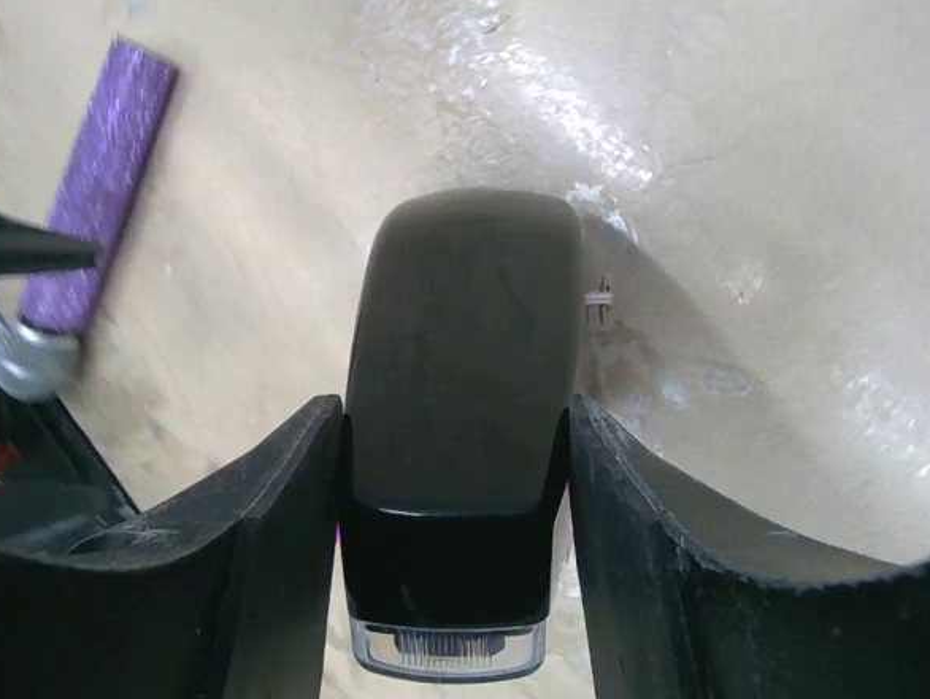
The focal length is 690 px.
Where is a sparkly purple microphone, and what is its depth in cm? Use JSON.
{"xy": [35, 353], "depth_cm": 43.7}
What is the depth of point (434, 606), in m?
0.13
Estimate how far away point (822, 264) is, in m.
0.28
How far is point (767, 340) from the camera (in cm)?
29.2
